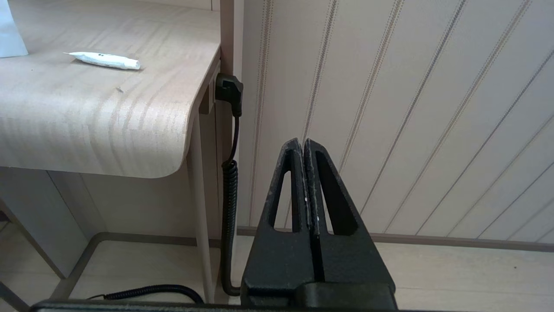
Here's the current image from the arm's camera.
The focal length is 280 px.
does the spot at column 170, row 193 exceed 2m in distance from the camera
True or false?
False
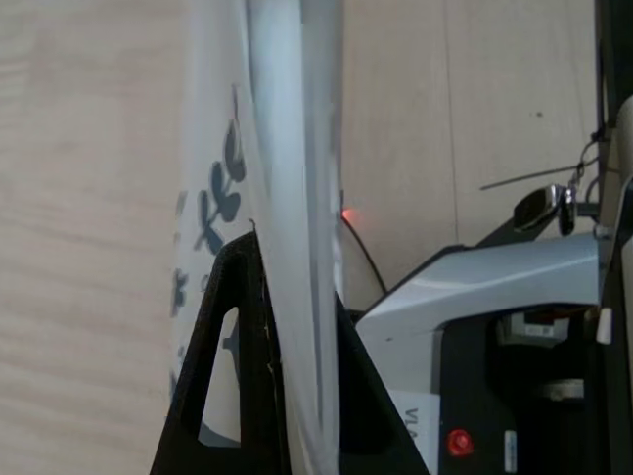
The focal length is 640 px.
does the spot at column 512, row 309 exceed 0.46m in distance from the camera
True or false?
True
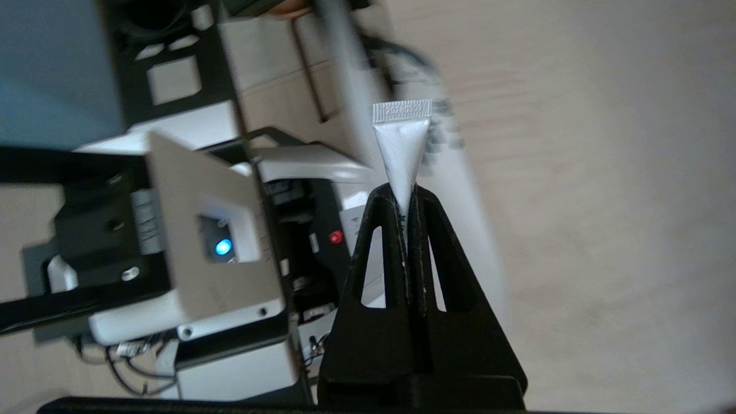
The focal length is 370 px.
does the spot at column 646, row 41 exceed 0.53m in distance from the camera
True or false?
False
